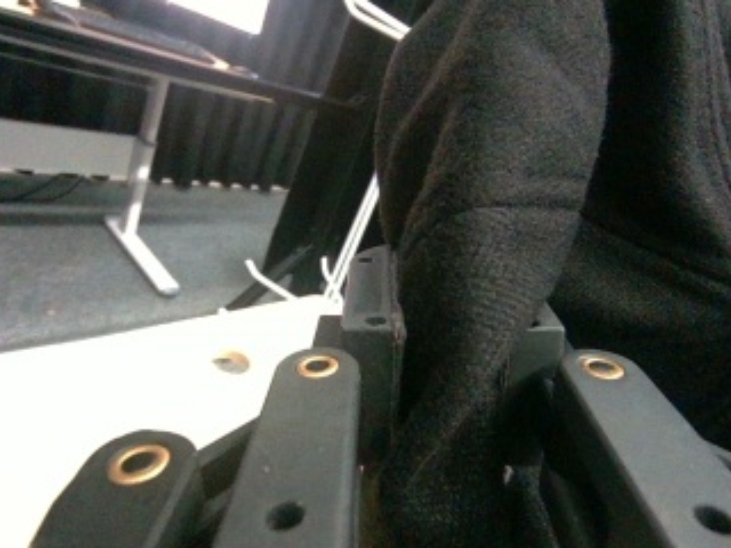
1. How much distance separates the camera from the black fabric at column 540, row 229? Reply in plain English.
Around 3 inches.
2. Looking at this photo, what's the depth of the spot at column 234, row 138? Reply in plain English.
92 inches.
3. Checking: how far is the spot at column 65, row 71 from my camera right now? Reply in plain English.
Its depth is about 67 inches.
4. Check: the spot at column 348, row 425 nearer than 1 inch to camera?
no
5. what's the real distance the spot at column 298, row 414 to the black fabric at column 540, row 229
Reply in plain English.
Close to 2 inches.
